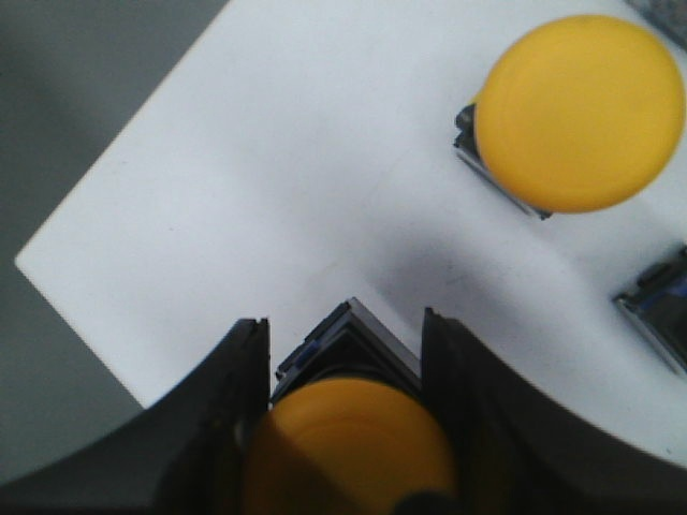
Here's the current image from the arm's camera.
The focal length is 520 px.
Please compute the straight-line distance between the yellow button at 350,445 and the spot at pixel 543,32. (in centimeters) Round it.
8 cm.
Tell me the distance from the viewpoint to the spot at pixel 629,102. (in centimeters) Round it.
10 cm.
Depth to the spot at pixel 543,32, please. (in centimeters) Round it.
10 cm.
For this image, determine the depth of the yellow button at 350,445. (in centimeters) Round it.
9 cm.
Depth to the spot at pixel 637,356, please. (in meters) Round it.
0.17 m.
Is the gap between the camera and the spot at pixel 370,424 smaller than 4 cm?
No.
